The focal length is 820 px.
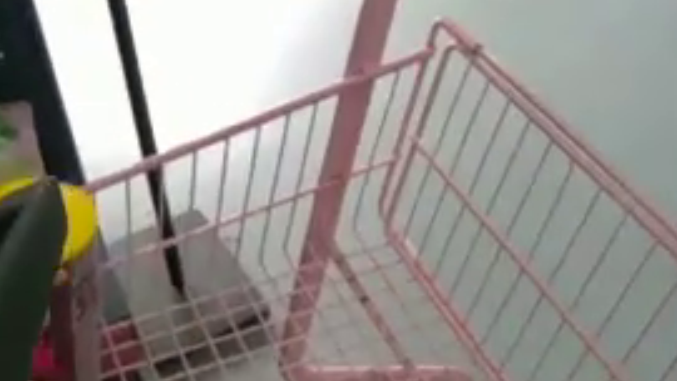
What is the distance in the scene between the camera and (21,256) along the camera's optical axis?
0.103 metres

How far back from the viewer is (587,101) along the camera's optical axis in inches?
78.46

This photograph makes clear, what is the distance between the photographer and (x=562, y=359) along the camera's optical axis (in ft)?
4.514

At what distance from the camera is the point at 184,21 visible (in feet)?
7.215

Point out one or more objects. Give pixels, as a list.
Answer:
- maroon can (56, 327)

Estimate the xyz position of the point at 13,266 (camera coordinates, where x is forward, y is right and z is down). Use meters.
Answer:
(0.100, -0.040, 0.010)

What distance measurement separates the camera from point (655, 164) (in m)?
1.853

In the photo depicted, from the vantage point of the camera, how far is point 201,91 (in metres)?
2.039

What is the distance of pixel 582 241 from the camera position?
5.065 feet

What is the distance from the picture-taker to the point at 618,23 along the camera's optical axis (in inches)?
87.33
